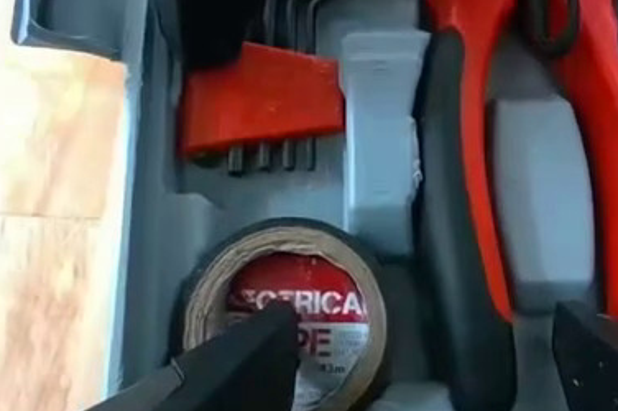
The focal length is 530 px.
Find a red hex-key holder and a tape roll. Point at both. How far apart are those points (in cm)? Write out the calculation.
Red hex-key holder: at (262, 104), depth ≈ 11.1 cm
Tape roll: at (293, 319), depth ≈ 10.0 cm
Difference in the image plane ≈ 4.4 cm
Depth difference = 11.1 - 10.0 = 1.1 cm
Distance = √(difference in the image plane² + depth difference²) = √(4.4² + 1.1²) = 4.5 cm
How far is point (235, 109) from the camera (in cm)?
11.0
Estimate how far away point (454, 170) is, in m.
0.100
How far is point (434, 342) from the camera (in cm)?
10.0
